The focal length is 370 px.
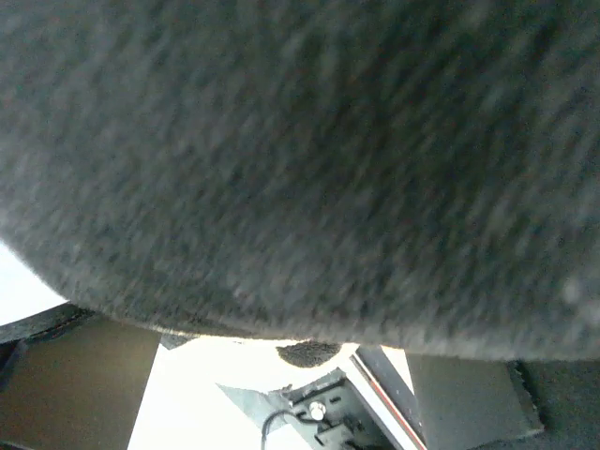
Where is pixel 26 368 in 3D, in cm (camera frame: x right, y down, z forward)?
(-5.1, 2.8, 6.8)

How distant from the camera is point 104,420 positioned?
3.79 inches

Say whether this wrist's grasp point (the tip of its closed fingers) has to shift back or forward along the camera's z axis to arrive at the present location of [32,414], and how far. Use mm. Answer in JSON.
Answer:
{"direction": "back", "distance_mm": 79}

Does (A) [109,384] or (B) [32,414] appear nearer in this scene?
(B) [32,414]

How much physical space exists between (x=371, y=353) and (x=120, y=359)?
9.33 inches

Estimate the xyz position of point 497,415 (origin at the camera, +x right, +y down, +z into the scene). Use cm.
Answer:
(4.0, 3.9, 7.2)

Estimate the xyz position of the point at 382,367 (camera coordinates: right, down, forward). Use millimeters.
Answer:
(72, 122, 304)

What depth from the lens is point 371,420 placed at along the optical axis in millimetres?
314

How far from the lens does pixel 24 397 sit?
6.8 cm

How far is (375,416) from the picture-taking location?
0.319 m

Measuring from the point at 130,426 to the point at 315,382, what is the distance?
226 millimetres

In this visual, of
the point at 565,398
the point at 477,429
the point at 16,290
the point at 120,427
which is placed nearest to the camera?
the point at 565,398

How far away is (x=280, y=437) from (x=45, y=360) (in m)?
0.320

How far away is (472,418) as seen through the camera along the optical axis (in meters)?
0.082

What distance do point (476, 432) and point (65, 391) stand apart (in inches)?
3.62

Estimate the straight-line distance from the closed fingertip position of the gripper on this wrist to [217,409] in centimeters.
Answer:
24.8

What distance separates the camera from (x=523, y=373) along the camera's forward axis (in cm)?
6.4

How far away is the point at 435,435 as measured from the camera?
104 millimetres

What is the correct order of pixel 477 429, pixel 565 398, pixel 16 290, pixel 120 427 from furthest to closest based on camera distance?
pixel 16 290 > pixel 120 427 > pixel 477 429 > pixel 565 398

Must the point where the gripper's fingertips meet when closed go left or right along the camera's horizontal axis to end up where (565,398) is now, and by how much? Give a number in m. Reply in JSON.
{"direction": "right", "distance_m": 0.048}

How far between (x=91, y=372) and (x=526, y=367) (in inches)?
3.78

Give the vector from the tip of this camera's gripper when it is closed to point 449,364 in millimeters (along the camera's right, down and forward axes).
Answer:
(46, 17, -55)

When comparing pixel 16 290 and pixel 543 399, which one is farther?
pixel 16 290

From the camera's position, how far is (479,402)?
3.11 inches

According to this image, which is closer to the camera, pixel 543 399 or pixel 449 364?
pixel 543 399

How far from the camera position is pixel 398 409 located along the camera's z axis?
0.325 meters
